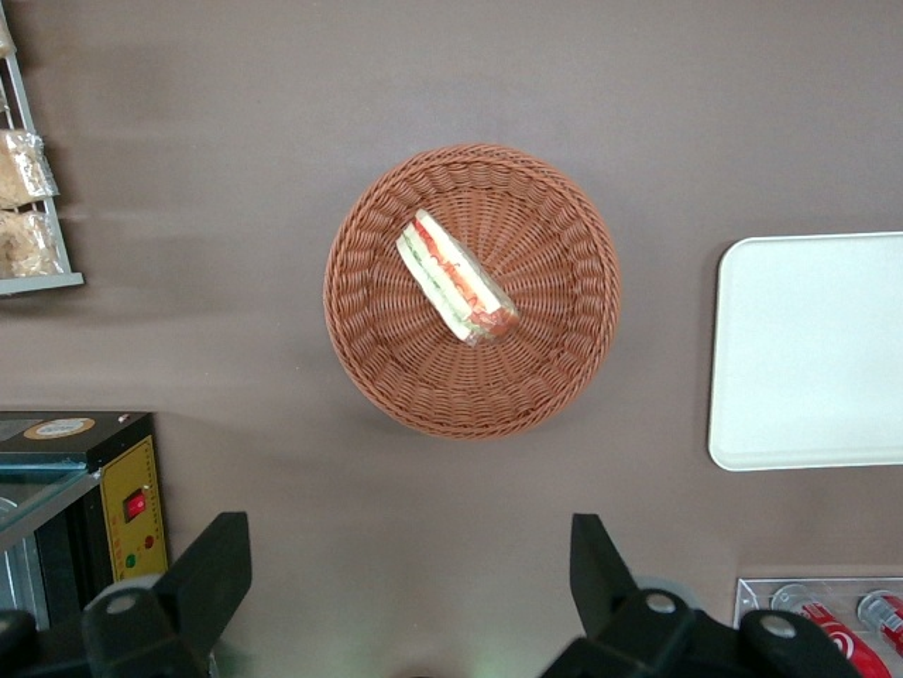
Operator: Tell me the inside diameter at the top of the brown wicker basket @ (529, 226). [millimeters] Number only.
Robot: 275
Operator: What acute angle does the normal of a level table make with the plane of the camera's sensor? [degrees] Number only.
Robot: 79
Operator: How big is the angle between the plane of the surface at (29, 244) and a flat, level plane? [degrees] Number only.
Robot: 15
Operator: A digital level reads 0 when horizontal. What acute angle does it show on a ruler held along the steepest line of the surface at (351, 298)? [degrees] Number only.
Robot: 58
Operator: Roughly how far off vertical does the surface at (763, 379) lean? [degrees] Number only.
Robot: 90
